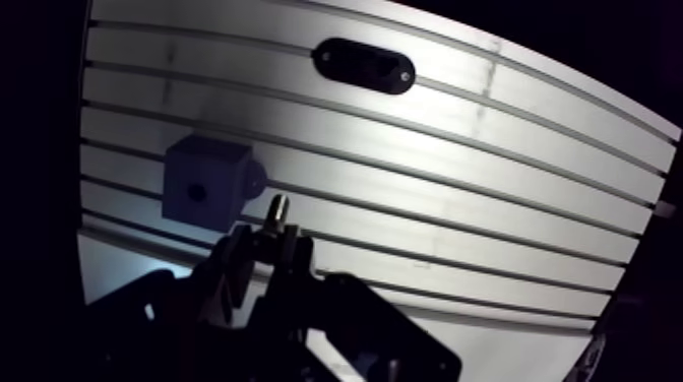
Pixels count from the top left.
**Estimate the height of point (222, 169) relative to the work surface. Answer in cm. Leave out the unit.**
7.0

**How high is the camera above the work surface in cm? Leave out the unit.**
41.1

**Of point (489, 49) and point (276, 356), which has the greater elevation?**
point (276, 356)

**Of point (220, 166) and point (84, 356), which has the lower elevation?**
point (220, 166)

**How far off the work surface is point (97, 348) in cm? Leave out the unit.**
34.1

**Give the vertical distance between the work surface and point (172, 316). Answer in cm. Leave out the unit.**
33.2

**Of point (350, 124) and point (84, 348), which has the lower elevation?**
point (350, 124)

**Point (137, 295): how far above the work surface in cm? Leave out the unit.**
31.8

